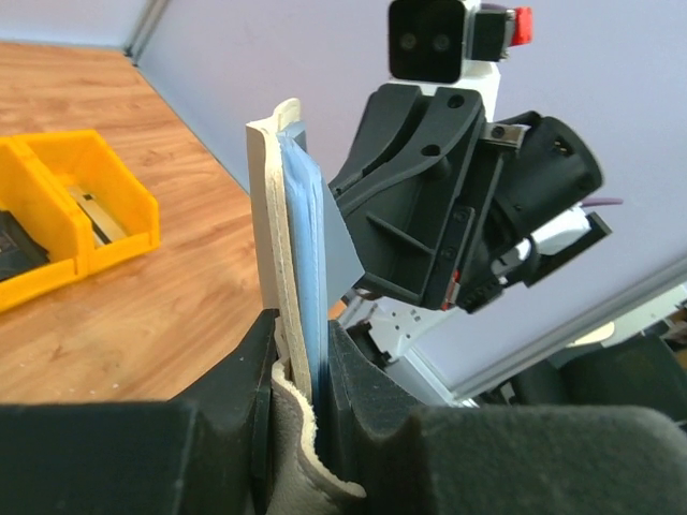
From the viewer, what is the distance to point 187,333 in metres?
0.614

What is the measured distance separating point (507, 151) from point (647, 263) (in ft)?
2.316

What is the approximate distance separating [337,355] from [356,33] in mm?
841

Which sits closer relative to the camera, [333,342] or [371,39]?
[333,342]

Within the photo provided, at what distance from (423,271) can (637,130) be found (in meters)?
0.700

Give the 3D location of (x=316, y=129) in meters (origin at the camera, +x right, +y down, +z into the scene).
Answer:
(-0.056, -0.252, 0.914)

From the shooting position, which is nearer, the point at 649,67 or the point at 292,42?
the point at 649,67

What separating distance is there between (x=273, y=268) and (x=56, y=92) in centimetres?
81.5

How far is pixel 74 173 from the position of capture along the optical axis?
626 mm

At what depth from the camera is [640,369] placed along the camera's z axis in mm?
2496

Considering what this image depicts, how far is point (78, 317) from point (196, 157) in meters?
0.451

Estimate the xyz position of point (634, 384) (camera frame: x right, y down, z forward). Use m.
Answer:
(1.467, 0.644, 2.432)

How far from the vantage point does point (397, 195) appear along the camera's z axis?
0.202 metres

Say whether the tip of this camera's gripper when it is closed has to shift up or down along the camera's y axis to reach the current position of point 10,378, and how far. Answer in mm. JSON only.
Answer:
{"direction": "down", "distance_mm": 100}

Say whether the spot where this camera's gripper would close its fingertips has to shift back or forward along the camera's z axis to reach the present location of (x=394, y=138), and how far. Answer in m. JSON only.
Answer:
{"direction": "forward", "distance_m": 0.064}

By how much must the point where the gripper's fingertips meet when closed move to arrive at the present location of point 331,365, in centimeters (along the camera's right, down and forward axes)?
(0.9, 0.2, -5.2)

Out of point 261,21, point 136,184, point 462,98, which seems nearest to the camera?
point 462,98

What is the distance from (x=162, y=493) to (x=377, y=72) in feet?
2.899

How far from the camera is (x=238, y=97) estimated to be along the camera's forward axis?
3.112 ft

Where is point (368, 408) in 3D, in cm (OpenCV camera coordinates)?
(0.4, 2.4, 7.4)

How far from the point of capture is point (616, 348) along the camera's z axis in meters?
2.684

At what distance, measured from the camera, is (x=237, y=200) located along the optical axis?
0.890 metres

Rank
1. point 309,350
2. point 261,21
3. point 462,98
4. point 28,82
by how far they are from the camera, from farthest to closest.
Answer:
point 261,21 → point 28,82 → point 462,98 → point 309,350

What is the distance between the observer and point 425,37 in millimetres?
241

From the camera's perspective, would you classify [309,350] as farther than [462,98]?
No

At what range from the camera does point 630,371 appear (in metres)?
2.504

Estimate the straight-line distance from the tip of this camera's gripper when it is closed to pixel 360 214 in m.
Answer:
0.053
